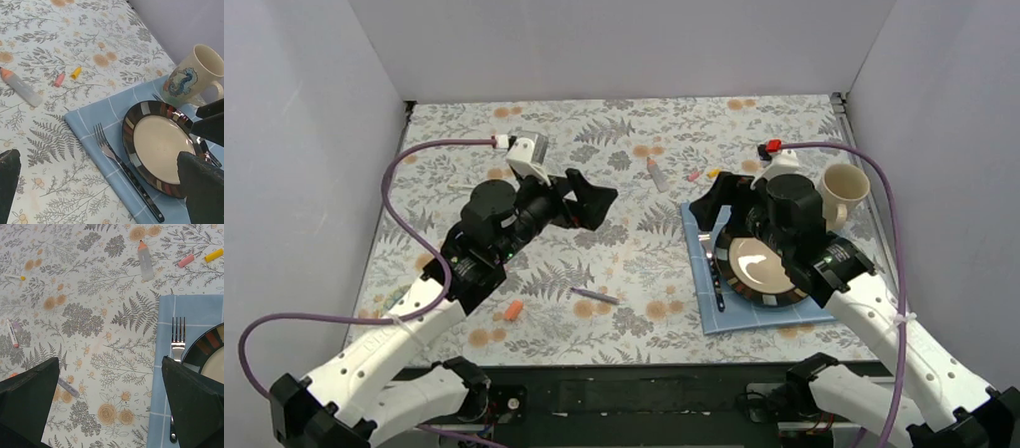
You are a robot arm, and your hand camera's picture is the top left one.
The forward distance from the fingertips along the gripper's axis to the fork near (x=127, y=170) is 0.172 m.
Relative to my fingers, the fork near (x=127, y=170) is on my right.
